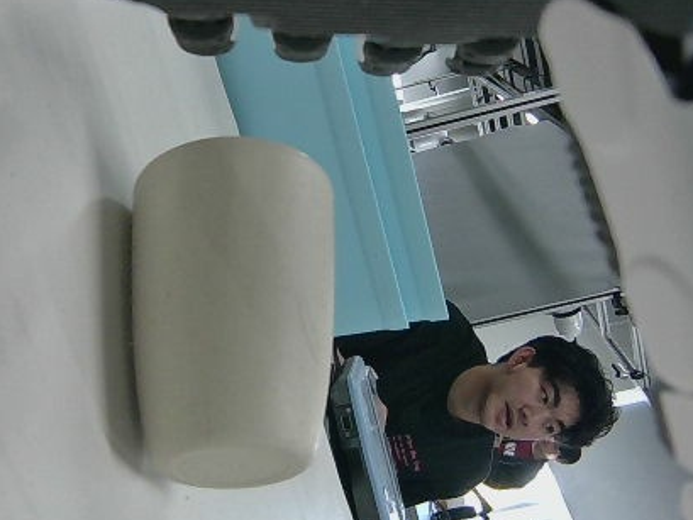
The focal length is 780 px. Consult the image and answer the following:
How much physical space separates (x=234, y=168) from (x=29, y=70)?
0.07m

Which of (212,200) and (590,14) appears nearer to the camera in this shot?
(590,14)

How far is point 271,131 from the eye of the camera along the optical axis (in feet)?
1.91

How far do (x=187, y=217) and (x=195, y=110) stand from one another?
8.21 inches

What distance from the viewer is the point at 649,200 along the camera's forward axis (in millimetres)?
83

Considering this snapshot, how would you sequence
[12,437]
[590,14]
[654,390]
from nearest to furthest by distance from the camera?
[590,14], [654,390], [12,437]

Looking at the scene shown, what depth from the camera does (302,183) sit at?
279mm

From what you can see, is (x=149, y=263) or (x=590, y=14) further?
(x=149, y=263)

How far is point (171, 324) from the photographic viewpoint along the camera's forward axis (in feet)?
0.83

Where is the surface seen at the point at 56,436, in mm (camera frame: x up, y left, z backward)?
(-47, 78, -209)

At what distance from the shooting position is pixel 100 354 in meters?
0.25

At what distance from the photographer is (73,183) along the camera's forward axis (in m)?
0.26

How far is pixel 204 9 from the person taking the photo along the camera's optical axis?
9.2 centimetres

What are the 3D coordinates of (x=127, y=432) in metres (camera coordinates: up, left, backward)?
(-0.057, 0.072, -0.256)

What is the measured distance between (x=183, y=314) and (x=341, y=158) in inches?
13.66

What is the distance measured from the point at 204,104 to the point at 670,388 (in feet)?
1.39

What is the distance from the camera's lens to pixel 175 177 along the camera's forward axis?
0.27m

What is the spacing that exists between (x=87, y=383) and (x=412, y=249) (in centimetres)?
39.4

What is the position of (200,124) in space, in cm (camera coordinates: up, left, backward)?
(8.1, 8.7, -46.1)

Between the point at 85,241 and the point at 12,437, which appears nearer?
the point at 12,437

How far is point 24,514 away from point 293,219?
12.8 centimetres

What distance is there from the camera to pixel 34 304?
21.3 cm

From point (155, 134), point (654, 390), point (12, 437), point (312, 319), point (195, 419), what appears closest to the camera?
point (654, 390)
